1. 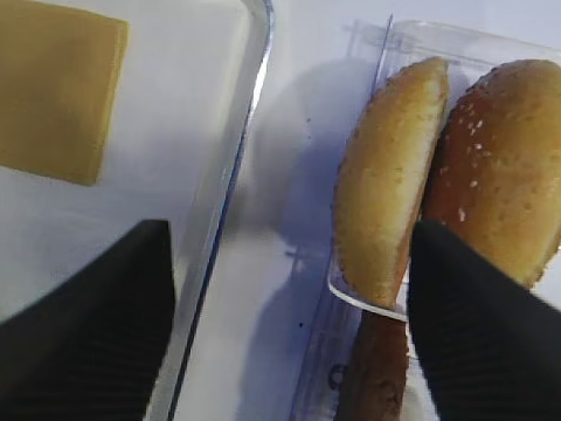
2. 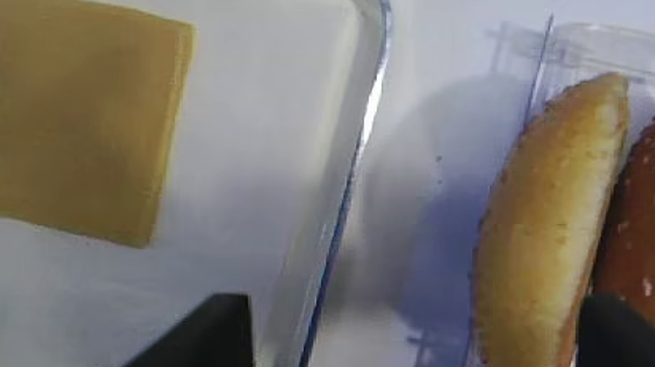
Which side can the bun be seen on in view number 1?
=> Right.
